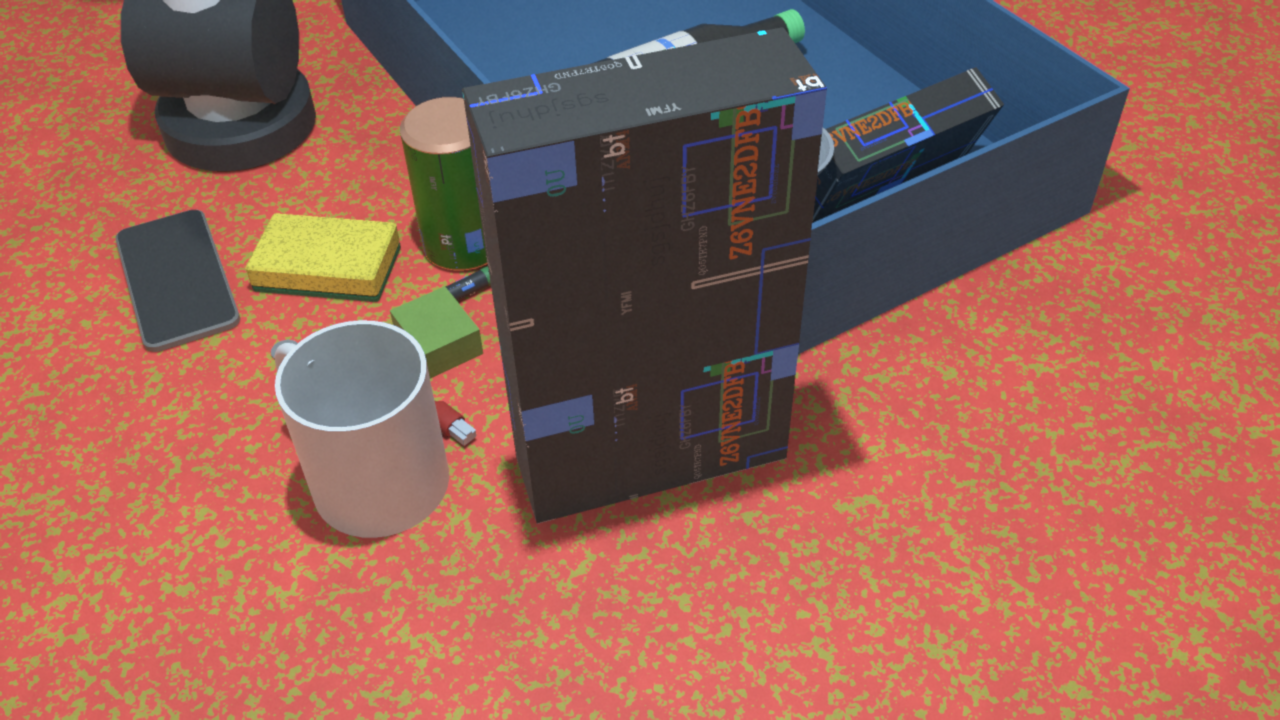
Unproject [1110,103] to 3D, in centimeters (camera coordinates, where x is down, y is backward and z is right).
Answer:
(-19.0, -91.3, 34.8)

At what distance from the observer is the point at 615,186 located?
621mm

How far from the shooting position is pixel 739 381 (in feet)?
2.49

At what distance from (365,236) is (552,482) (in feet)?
0.98

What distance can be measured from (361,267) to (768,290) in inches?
14.34

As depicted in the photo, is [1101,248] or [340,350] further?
[1101,248]

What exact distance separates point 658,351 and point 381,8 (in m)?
0.54

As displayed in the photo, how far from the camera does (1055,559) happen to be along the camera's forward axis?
776 millimetres

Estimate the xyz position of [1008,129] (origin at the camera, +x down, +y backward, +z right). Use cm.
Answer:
(-19.4, -103.9, 31.0)

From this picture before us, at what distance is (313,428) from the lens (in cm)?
72.1

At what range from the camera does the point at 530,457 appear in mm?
751

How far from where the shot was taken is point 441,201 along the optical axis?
91.3cm

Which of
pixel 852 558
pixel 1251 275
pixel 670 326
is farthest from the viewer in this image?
pixel 1251 275

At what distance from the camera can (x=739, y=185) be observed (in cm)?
64.6

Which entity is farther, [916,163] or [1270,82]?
[1270,82]

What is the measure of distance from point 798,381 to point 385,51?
523mm

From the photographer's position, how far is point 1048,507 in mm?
803

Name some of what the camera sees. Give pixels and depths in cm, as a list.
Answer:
- can (444, 184): 90.1 cm
- phone (176, 280): 95.5 cm
